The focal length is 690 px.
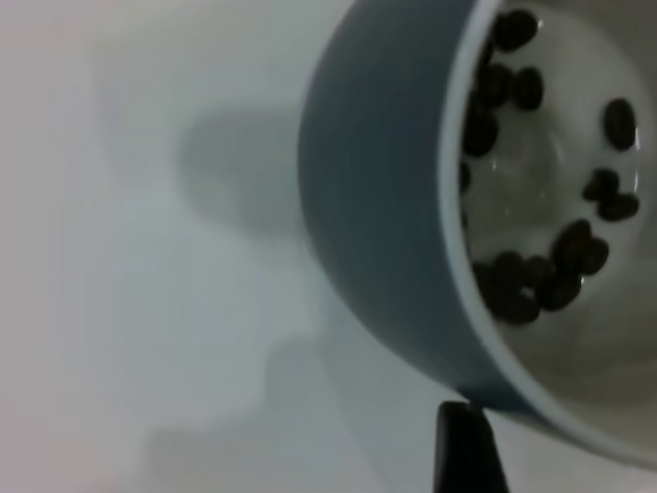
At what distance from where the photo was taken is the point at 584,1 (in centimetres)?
18.2

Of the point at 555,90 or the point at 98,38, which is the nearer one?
the point at 98,38

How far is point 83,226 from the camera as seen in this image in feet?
0.559

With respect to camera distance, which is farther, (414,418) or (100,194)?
(414,418)

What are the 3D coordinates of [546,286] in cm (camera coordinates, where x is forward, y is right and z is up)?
(19.2, 6.0, -1.1)

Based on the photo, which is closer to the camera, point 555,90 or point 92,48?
point 92,48

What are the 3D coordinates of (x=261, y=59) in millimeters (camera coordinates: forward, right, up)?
(173, -17, 46)

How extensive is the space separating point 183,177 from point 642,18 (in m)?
0.124

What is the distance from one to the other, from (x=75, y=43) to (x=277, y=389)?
9.9 cm

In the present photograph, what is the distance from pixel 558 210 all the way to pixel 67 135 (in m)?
0.129

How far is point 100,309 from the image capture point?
17.3cm

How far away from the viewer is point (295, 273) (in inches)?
7.13

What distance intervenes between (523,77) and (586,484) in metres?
0.119

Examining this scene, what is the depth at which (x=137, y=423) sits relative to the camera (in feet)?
0.584

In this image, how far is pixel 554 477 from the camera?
0.659ft

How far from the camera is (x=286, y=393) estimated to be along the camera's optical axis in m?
0.184

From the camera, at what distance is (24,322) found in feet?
0.559
